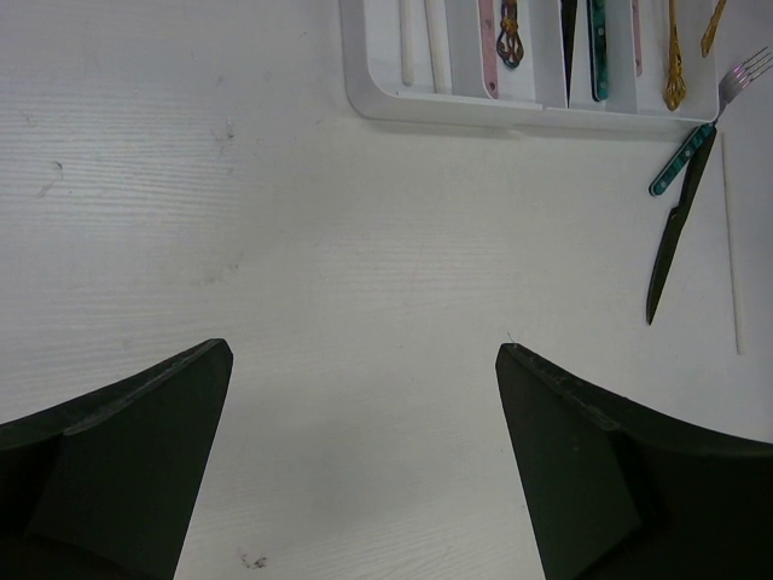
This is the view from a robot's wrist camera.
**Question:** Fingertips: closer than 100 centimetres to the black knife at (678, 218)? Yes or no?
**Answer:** Yes.

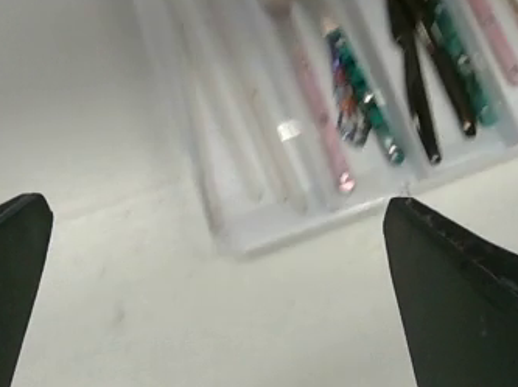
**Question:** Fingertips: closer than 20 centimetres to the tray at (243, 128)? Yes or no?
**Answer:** No.

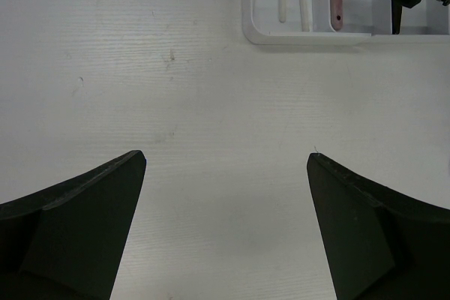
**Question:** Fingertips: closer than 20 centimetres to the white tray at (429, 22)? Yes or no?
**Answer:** No.

